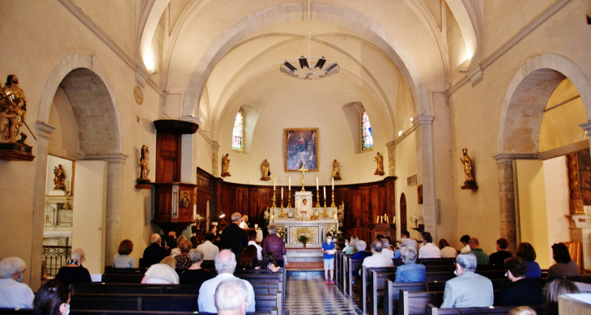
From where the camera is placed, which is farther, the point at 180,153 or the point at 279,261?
the point at 180,153

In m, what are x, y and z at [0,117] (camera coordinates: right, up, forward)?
(-3.57, 0.48, 5.52)

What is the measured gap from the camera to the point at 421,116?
13.0 m

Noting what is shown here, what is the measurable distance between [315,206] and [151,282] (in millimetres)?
16485

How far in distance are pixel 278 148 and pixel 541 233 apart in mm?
14418

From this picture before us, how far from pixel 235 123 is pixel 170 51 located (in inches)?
344

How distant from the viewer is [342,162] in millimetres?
22219

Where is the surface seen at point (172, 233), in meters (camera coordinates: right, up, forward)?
(-2.88, -1.78, 10.65)

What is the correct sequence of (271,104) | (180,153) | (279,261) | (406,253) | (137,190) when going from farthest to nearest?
1. (271,104)
2. (180,153)
3. (137,190)
4. (279,261)
5. (406,253)

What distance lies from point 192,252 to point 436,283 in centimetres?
298

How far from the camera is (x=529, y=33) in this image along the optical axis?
28.1 ft

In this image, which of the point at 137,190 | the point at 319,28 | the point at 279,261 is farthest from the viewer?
the point at 319,28

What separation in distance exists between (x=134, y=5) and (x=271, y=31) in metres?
6.80

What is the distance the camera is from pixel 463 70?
11.2m

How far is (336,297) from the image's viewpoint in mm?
9320

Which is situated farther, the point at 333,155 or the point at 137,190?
the point at 333,155

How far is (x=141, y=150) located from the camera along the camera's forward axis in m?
10.7

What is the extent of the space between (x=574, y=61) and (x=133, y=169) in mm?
8815

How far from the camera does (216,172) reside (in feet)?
58.9

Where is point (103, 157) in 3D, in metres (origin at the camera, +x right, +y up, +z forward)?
(-3.96, 0.00, 9.39)

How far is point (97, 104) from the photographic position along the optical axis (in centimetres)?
911

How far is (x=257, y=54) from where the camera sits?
17344 mm

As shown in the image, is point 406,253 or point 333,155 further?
point 333,155
